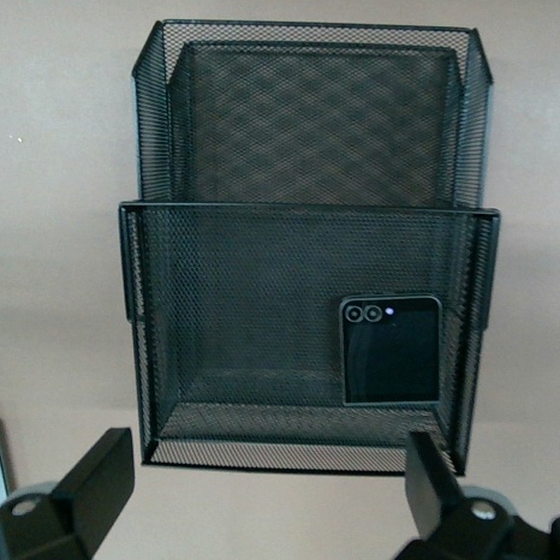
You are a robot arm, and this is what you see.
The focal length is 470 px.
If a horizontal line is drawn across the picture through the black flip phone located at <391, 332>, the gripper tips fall below it.
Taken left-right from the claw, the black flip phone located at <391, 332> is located 0.074m right.
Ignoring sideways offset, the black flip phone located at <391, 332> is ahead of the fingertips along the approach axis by 0.169m.
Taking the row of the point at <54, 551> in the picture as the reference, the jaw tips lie above it.
